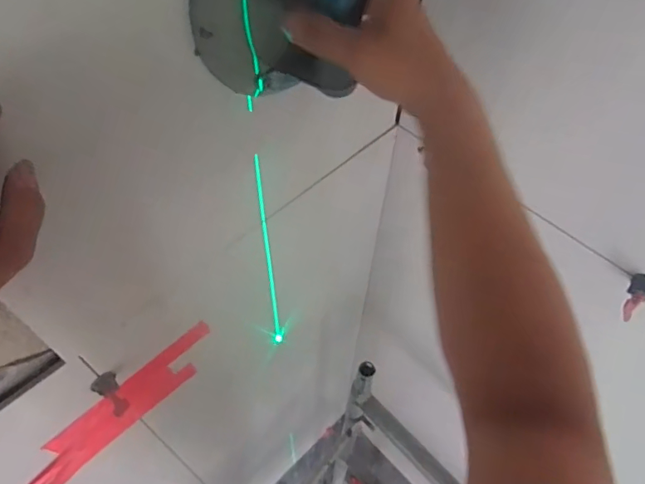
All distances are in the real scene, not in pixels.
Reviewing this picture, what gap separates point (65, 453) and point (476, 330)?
54.9 cm

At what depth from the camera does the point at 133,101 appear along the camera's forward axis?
37.6 cm

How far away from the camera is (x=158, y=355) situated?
0.664 m

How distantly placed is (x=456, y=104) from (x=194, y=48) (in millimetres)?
209

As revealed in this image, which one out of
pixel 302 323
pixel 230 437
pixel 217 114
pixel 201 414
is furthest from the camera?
pixel 230 437

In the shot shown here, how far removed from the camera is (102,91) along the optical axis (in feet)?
1.168

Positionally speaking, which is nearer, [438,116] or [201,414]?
[438,116]

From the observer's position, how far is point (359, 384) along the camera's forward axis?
3.430 ft

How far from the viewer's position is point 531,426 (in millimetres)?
336

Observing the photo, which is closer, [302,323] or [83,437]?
[83,437]

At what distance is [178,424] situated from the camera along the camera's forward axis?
3.034 feet

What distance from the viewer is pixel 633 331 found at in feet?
3.506

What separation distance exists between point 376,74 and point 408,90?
0.087ft

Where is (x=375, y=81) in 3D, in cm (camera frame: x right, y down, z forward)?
(3.9, -11.9, 36.7)

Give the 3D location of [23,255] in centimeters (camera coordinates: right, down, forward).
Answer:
(-20.5, 0.9, 33.3)

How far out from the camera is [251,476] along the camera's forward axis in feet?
4.812

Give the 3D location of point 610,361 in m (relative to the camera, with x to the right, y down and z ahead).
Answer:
(0.617, 0.255, 1.102)

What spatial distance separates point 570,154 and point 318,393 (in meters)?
0.964

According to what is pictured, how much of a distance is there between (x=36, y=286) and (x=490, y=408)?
38.1 centimetres

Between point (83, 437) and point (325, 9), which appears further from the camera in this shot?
point (83, 437)

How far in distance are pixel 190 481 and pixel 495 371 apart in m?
0.984

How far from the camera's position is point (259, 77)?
1.438 feet

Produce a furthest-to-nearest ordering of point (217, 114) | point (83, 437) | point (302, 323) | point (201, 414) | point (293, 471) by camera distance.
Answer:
point (293, 471) > point (302, 323) > point (201, 414) > point (83, 437) > point (217, 114)
